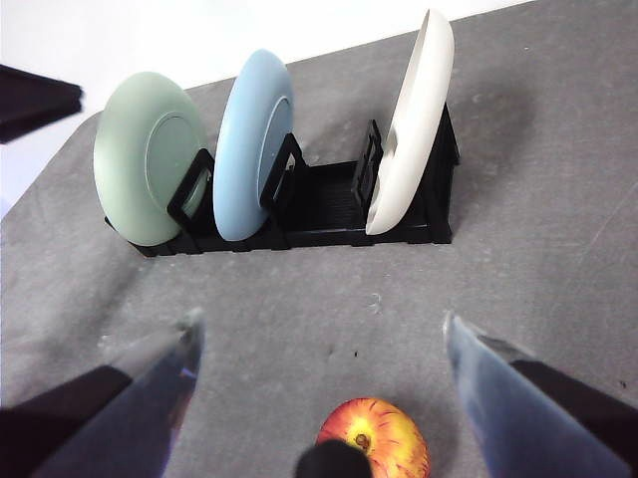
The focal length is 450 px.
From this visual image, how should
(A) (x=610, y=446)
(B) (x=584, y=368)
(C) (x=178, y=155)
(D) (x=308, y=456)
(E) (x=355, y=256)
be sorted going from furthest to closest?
1. (C) (x=178, y=155)
2. (E) (x=355, y=256)
3. (B) (x=584, y=368)
4. (D) (x=308, y=456)
5. (A) (x=610, y=446)

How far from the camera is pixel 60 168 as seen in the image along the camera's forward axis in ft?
2.998

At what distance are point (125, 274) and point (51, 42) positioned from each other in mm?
602

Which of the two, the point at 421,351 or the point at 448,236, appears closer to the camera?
the point at 421,351

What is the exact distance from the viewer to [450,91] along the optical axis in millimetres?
572

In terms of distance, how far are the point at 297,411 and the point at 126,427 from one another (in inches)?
12.47

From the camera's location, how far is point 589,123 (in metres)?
0.452

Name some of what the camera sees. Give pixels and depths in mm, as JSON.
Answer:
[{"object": "apple", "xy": [374, 433], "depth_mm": 286}]

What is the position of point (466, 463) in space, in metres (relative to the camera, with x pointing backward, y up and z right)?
(-0.314, -0.157, 0.096)

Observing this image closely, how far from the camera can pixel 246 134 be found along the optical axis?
1.270ft

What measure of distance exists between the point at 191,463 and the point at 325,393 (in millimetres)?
132

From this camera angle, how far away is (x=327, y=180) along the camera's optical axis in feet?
1.799

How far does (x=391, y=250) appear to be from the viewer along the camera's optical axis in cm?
45.3

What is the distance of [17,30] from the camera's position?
893 mm

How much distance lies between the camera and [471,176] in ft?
1.547

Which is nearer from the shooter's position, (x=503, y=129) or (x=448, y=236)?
(x=448, y=236)

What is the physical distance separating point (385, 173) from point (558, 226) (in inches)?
6.60

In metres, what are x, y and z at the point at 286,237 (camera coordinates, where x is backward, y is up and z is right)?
(-0.500, 0.000, -0.045)
